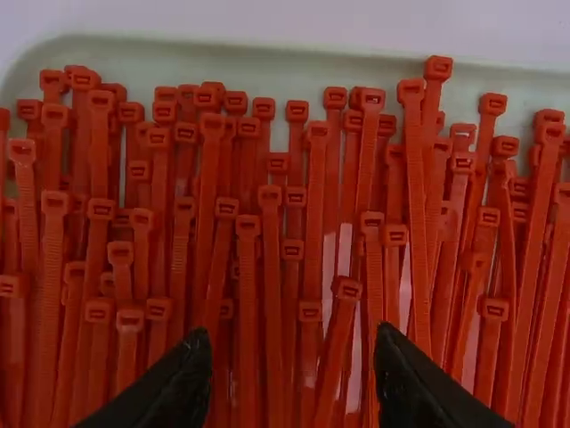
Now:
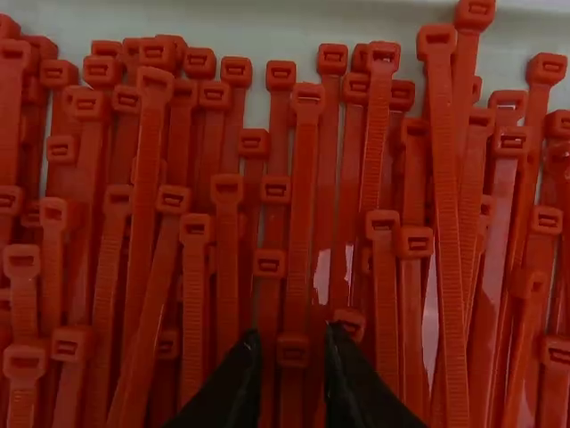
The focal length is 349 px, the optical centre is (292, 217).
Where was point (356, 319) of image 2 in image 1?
[355, 286]
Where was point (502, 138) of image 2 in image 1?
[457, 160]
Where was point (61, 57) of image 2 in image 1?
[130, 99]
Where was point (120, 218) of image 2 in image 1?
[187, 221]
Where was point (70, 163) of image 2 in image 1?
[146, 181]
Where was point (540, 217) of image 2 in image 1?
[484, 215]
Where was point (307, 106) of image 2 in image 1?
[318, 137]
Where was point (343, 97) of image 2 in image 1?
[343, 128]
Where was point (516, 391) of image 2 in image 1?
[463, 335]
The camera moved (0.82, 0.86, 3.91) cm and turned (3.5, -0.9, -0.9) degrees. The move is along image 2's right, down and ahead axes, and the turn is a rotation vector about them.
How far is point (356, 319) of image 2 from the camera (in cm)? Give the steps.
In image 1: (355, 286)
Lens distortion: small
Corrected for the turn = (355, 286) rotated by (-3.5, 0.9, 0.9) degrees = (360, 310)
Disparity in y = 310 - 319 = -9 px, too small to triangulate
Estimated depth: about 9.4 cm
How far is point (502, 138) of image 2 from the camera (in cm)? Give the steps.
In image 1: (457, 160)
Lens distortion: small
Corrected for the turn = (457, 160) rotated by (-3.5, 0.9, 0.9) degrees = (463, 184)
Disparity in y = 184 - 138 = 46 px
Pixels from centre = 184 - 217 = -33 px
Depth = (focal length * move down - pixels from centre * move ahead) / disparity = (349 * 0.86 - (-33) * 3.91) / 46 = (300.14 - (-129.03)) / 46 = 429.17 / 46 = 9.3 cm
